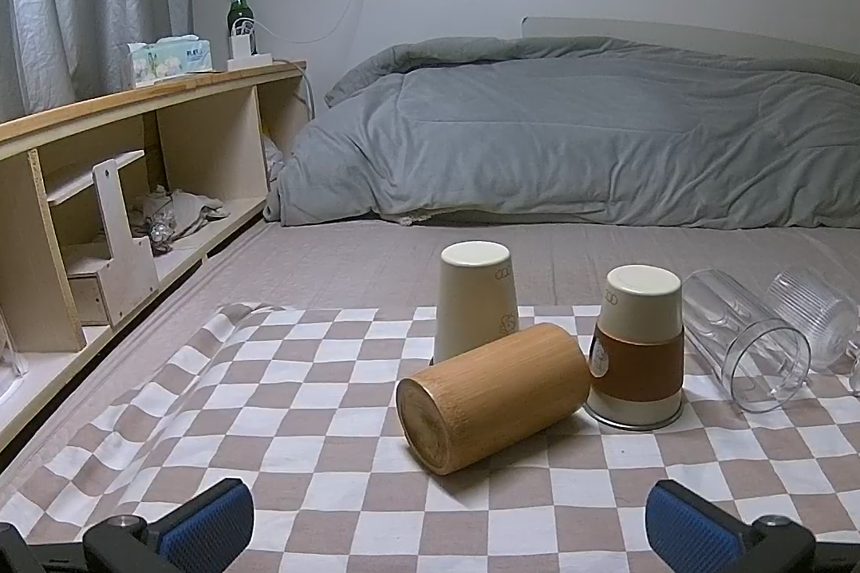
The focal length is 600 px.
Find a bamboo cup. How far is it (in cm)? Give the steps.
Position in the image: (491, 398)
Edges: (405, 436), (583, 355)
Size in pixels = √((583 − 405)² + (436 − 355)²) = 196 px
Physical size ≈ 13.4 cm
Depth = focal length × physical size ÷ size in pixels = 600 × 13.4 ÷ 196 = 41.0 cm
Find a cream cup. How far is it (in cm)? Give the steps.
Position in the image: (475, 302)
Edges: (437, 300), (517, 306)
Size in pixels = √((517 − 437)² + (306 − 300)²) = 80 px
Physical size ≈ 6.3 cm
Depth = focal length × physical size ÷ size in pixels = 600 × 6.3 ÷ 80 = 47.2 cm
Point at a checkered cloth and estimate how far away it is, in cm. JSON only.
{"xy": [372, 482], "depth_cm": 38.5}
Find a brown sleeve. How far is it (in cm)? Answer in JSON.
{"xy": [637, 358], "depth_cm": 40.5}
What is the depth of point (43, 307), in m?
0.58
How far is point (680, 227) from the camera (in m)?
1.10
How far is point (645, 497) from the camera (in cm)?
35.8
